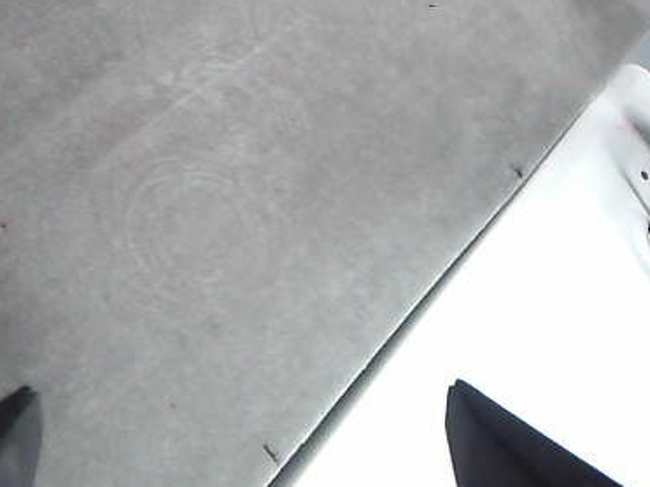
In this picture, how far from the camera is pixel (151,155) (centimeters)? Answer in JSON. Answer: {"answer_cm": 34.3}
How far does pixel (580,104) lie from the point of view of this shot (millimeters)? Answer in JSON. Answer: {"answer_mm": 501}
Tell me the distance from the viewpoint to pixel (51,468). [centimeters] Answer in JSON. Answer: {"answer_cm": 28.4}
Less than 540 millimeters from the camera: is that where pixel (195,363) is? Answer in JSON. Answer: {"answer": true}
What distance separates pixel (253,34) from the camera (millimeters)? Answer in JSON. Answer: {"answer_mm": 393}
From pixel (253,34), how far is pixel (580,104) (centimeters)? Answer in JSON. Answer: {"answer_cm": 21.9}
